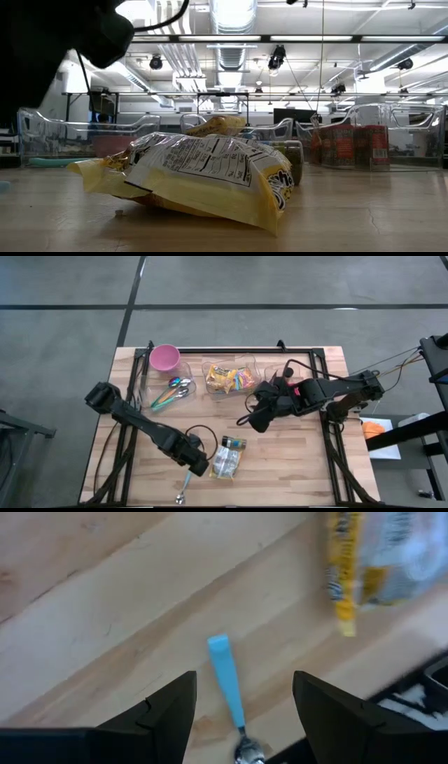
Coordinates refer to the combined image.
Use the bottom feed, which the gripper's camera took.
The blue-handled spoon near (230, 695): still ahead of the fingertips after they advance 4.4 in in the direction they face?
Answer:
No.
